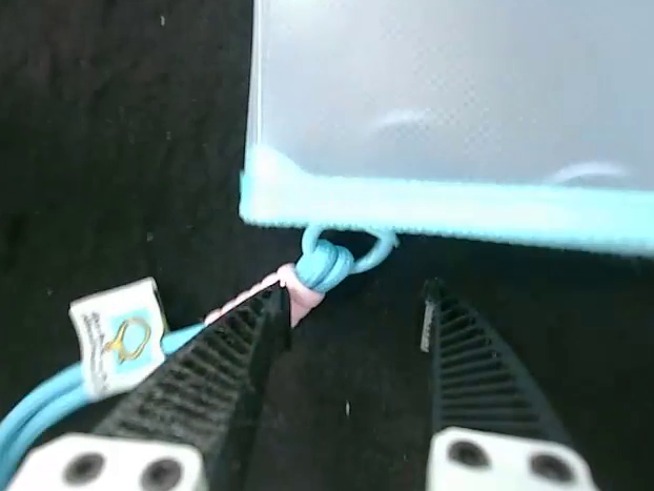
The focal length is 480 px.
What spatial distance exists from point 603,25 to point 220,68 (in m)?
0.10

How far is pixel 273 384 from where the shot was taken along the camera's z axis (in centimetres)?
14.7

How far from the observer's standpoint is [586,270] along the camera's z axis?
0.12 metres

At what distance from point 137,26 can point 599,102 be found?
13.1cm

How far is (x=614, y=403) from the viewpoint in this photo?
0.13m

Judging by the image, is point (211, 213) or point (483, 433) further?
point (211, 213)

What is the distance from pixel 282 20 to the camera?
133mm

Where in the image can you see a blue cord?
[333,259]

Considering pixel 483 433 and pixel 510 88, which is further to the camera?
pixel 510 88

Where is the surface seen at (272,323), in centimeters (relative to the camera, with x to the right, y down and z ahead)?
(-1.3, 1.9, 11.6)

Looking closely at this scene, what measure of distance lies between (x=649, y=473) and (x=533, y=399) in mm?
67

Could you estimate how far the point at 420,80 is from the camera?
0.417 feet

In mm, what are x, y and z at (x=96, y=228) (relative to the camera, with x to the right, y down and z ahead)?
(-75, -5, 154)

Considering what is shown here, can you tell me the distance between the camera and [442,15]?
124mm

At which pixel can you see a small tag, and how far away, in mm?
[119, 331], 151 mm

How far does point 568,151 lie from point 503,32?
3.5 cm

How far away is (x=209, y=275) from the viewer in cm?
14.7

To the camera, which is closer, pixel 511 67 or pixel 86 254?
pixel 511 67

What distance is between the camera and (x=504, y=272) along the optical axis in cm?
12.9
